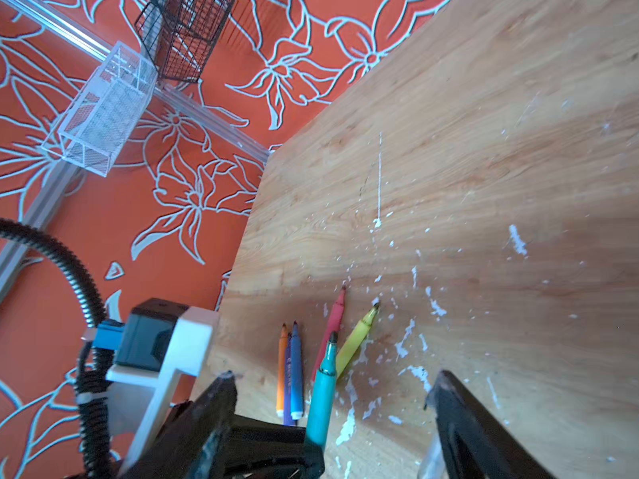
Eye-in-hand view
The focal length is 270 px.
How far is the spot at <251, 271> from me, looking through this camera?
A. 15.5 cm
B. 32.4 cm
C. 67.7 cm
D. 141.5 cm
C. 67.7 cm
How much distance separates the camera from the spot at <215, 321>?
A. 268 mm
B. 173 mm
B. 173 mm
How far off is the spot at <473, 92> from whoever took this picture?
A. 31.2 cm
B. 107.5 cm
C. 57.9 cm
A. 31.2 cm
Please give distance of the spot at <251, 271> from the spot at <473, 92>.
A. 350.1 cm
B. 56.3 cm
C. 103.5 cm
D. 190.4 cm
B. 56.3 cm
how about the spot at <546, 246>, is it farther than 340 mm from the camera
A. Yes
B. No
B. No
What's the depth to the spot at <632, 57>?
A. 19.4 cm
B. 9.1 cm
A. 19.4 cm
